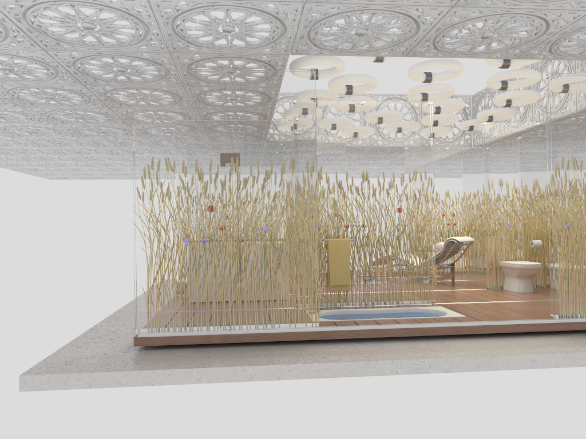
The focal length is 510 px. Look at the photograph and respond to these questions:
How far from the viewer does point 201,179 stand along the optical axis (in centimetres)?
499

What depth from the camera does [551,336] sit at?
5.31 m

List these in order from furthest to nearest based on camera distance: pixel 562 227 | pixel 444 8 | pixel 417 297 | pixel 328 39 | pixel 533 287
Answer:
pixel 533 287, pixel 417 297, pixel 562 227, pixel 328 39, pixel 444 8

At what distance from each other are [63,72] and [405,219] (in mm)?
4425

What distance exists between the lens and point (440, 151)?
1042 centimetres

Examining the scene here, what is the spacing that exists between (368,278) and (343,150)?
1.63 metres

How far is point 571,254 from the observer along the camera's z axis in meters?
5.36

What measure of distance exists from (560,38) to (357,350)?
11.7ft

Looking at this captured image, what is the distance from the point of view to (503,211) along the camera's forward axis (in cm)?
791

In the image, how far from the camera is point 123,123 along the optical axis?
8.57 metres

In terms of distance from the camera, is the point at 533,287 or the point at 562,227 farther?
the point at 533,287

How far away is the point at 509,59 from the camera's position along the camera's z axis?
634 cm

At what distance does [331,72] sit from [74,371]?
15.2 ft

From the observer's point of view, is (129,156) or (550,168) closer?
(550,168)

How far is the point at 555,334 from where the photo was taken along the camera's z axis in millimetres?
5386

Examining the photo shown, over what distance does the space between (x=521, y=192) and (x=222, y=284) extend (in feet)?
17.4

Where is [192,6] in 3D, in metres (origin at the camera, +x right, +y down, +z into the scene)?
(-0.80, -1.70, 4.05)

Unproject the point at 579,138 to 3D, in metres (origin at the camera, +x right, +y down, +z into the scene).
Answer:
(3.04, -0.87, 5.38)

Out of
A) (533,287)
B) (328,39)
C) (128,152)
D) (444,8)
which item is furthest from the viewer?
(128,152)

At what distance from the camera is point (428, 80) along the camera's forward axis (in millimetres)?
6970

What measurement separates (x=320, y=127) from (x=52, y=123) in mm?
4841

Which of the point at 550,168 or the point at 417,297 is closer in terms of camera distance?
the point at 550,168

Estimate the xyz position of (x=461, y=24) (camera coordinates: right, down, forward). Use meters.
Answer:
(1.49, -1.73, 4.50)
